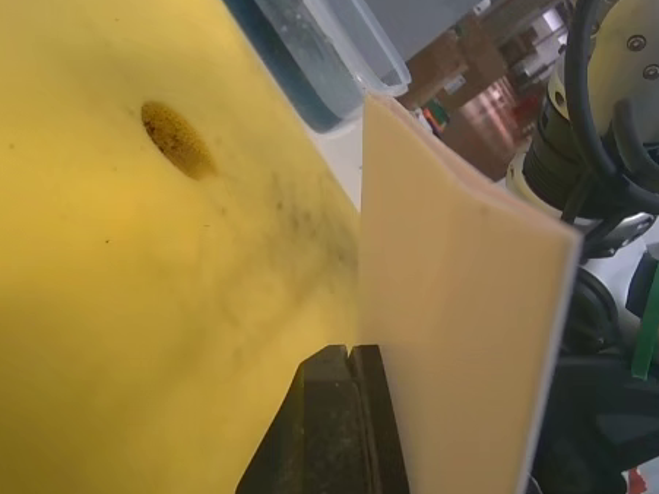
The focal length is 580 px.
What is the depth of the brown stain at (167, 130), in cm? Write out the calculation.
Actual size ≈ 3.9 cm
Opposite edges: (143, 106), (211, 173)
Apparent size = sqrt((211 - 143)^2 + (173 - 106)^2) = 95 px
Depth = focal length * actual size / apparent size = 580 * 3.9 / 95 = 23.8 cm
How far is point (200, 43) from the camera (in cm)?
31.2
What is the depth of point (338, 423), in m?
0.067
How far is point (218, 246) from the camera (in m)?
0.241
